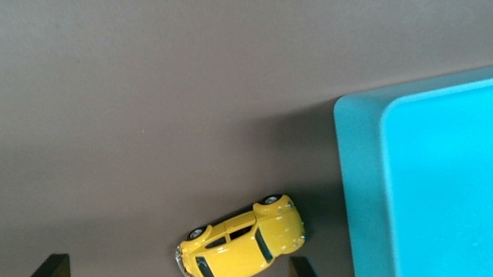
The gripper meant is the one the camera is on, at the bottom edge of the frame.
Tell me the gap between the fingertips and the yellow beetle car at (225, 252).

That's about 133 millimetres.

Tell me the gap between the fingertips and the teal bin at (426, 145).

That's about 251 millimetres.

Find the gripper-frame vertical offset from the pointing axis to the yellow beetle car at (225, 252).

Shift 50 millimetres down.

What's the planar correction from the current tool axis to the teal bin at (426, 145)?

It's 198 millimetres right and 29 millimetres up.

